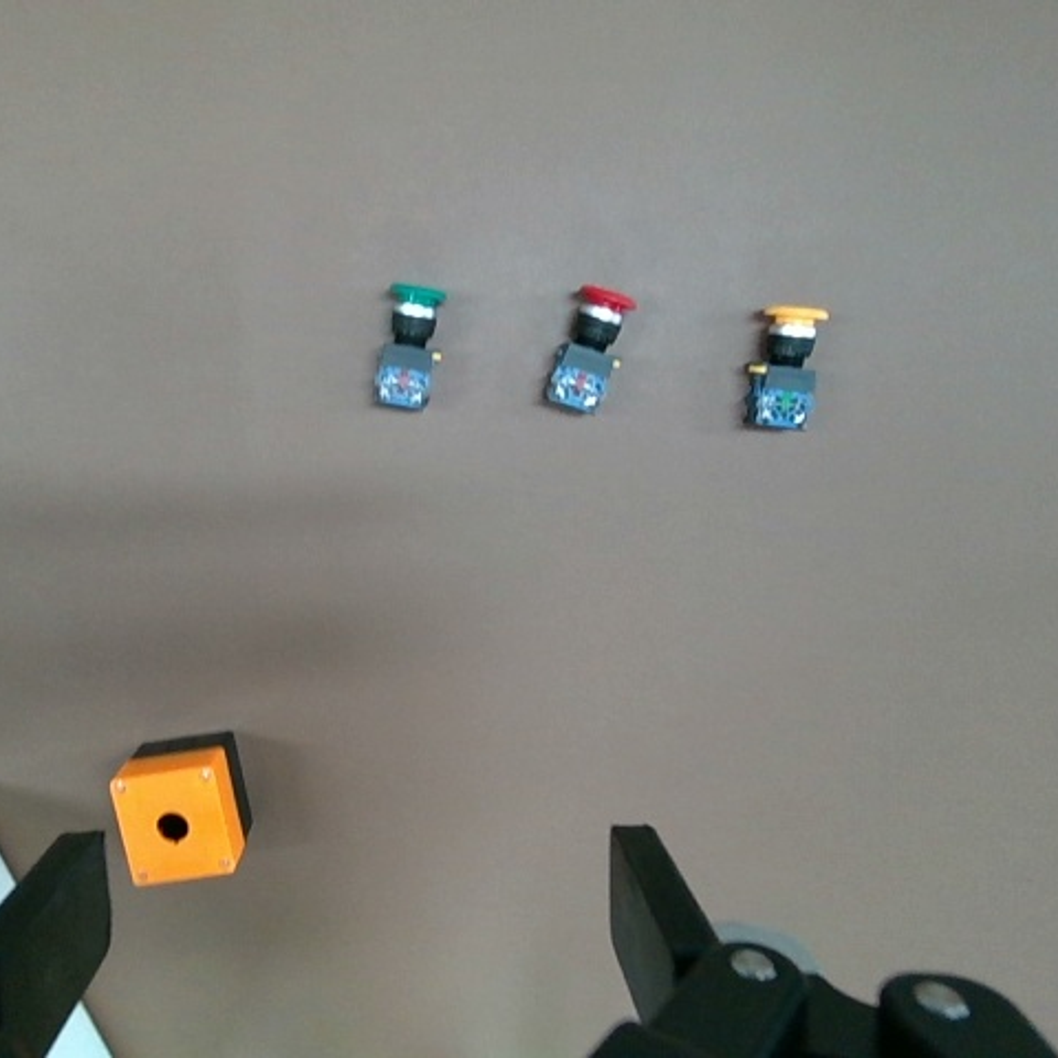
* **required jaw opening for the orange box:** 83 millimetres
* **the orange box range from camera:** 567 millimetres
